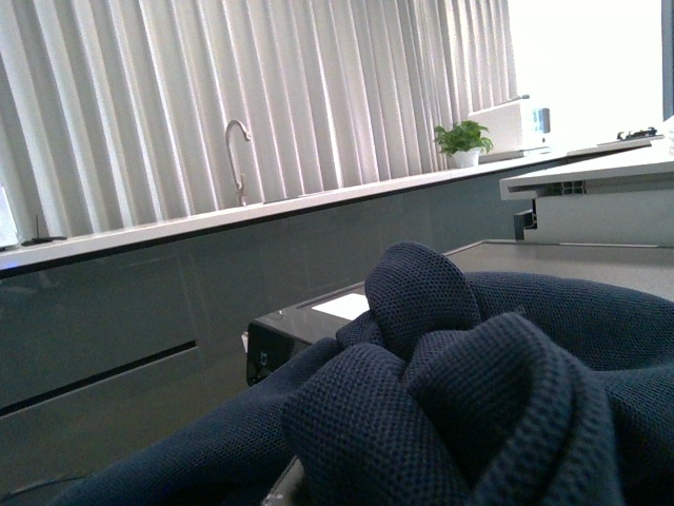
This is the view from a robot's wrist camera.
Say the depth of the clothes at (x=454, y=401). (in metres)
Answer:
0.073m.
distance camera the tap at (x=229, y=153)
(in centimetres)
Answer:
Around 204.1cm.
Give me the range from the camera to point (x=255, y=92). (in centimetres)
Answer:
That's 212.6cm.
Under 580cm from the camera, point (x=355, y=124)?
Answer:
yes
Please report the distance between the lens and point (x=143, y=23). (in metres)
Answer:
1.787m from the camera.
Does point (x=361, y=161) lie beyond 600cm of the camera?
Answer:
no
